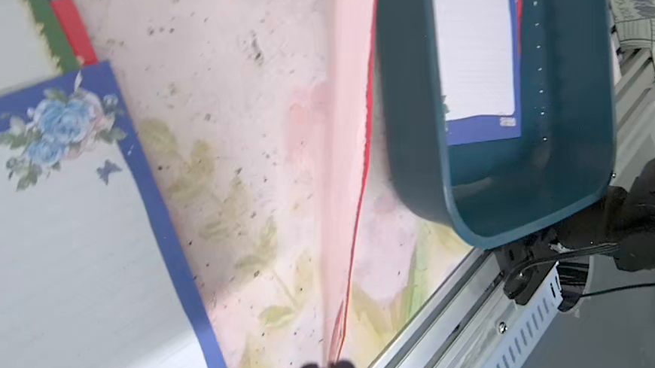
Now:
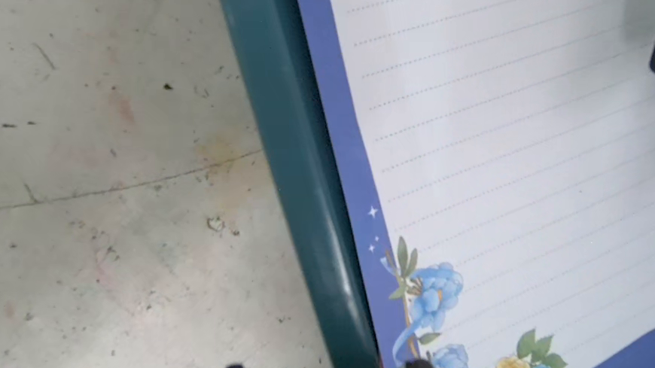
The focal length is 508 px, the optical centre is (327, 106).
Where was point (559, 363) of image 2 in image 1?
[448, 109]
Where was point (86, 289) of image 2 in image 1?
out of view
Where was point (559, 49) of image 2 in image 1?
out of view
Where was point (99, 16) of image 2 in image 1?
out of view
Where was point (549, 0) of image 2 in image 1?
out of view
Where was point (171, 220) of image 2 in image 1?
out of view
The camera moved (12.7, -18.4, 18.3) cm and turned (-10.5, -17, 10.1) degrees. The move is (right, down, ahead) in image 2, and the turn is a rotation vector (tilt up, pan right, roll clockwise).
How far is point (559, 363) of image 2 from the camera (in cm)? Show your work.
Same point in image 1: (448, 109)
Lens distortion: small, but non-square pixels can throw off triangulation
Estimated depth ≈ 18.1 cm
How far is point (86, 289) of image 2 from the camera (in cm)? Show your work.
Same point in image 1: out of view, so can't triangulate
Estimated depth ≈ 13.8 cm
